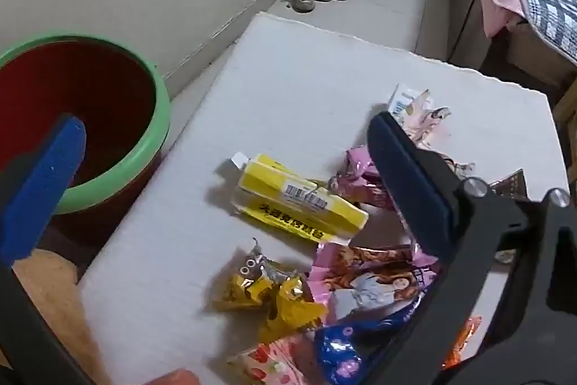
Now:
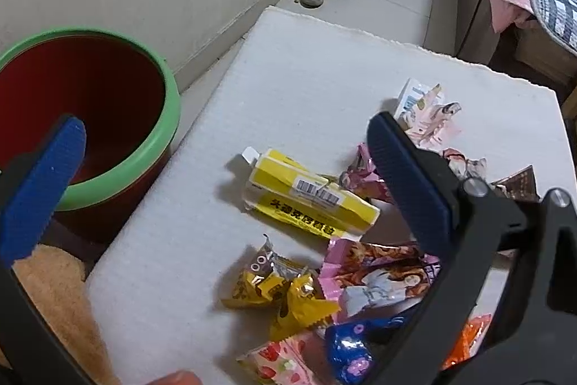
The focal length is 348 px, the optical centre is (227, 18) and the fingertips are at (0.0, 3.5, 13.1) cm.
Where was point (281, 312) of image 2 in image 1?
[270, 315]
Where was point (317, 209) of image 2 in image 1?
[306, 213]
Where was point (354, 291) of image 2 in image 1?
[342, 294]
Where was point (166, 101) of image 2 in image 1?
[156, 106]
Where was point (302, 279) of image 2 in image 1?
[291, 282]
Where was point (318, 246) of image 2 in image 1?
[307, 250]
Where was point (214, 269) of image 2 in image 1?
[204, 272]
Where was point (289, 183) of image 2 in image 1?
[277, 187]
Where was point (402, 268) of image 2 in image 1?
[391, 271]
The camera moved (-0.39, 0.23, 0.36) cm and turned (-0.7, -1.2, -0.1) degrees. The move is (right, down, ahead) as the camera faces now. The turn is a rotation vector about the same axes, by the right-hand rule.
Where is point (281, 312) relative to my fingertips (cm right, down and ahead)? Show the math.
Same point in image 1: (270, 315)
Lens distortion: too large to triangulate
Depth: about 18.1 cm
Right of the camera: about 3.9 cm
Down from the camera: about 21.3 cm
Offset = (right, down, depth) - fingertips = (3.9, 21.3, 18.1) - (0.0, 3.5, 13.1) = (3.9, 17.8, 5.0) cm
Between the fingers? no
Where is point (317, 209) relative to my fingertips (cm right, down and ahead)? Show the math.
Same point in image 1: (306, 213)
Lens distortion: too large to triangulate
Depth: about 25.6 cm
Right of the camera: about 7.6 cm
Down from the camera: about 16.3 cm
Offset = (right, down, depth) - fingertips = (7.6, 16.3, 25.6) - (0.0, 3.5, 13.1) = (7.6, 12.8, 12.5) cm
Between the fingers? no
